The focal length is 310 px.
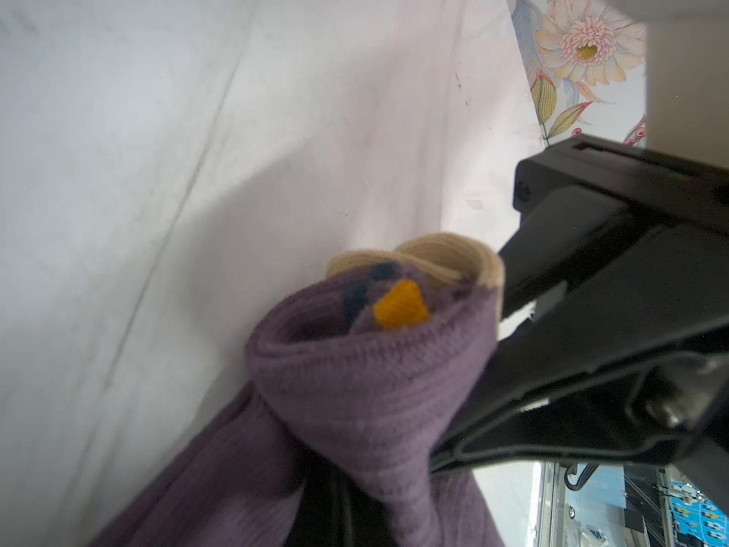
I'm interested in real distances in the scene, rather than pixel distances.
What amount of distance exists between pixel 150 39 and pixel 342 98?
0.070 metres

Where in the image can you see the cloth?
(262,494)

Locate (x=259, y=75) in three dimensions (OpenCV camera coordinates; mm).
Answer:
(-33, -57, 92)

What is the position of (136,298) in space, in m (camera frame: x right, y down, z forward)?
(-0.049, 0.005, 0.063)

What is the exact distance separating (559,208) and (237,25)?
0.106 metres

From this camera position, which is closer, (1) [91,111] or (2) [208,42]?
(1) [91,111]

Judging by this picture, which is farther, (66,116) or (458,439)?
(458,439)

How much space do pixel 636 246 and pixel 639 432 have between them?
4.8 centimetres

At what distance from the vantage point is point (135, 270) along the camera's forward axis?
0.063 metres

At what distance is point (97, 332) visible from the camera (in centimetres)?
5.8

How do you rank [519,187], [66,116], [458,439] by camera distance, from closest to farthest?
[66,116], [458,439], [519,187]

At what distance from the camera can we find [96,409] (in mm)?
57

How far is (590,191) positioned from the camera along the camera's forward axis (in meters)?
0.090

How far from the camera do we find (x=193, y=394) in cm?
7.1

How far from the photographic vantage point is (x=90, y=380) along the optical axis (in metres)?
0.057

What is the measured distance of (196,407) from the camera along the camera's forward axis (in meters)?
0.072

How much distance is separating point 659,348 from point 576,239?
0.028m

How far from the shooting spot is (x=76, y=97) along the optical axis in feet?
0.188
